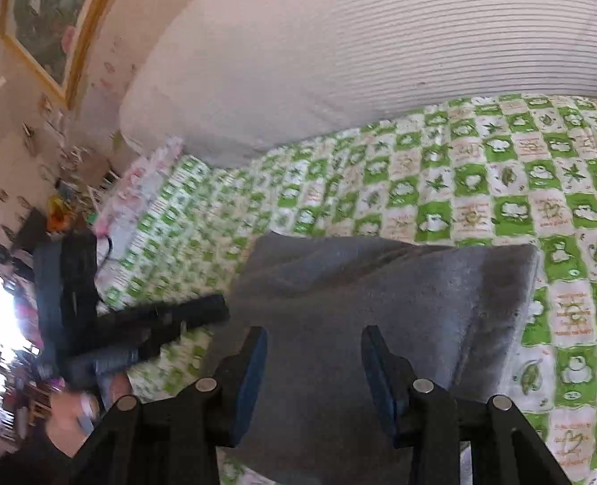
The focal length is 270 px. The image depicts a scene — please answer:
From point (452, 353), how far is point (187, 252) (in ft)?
1.734

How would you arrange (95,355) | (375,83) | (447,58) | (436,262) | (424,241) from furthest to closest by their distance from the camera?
(375,83) → (447,58) → (424,241) → (436,262) → (95,355)

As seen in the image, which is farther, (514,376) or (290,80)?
(290,80)

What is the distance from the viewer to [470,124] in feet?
0.907

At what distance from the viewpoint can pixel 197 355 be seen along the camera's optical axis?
1.189 ft

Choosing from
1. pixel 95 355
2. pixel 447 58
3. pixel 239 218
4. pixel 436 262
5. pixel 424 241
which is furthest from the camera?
pixel 239 218

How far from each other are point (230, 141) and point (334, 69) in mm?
335

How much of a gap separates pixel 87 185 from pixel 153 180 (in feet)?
4.356

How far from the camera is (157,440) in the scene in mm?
59

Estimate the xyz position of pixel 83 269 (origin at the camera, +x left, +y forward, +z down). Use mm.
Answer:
(124, 122, 12)

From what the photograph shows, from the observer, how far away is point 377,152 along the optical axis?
35.2cm

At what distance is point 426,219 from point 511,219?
0.282 ft

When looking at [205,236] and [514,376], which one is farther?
[205,236]

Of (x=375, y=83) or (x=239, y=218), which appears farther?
(x=239, y=218)

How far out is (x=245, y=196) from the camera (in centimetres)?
51.9

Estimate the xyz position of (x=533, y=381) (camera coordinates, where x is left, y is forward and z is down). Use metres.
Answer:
(-0.156, 0.114, 0.089)

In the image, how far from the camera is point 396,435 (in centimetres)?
5.9

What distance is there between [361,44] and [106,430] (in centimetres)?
50.6

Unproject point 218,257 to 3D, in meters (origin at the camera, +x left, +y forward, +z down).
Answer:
(0.139, 0.461, 0.024)

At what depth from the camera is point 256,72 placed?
0.469m

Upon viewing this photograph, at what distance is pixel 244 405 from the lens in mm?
74

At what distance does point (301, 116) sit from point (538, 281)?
0.502 meters

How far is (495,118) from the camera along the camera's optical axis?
25.7cm
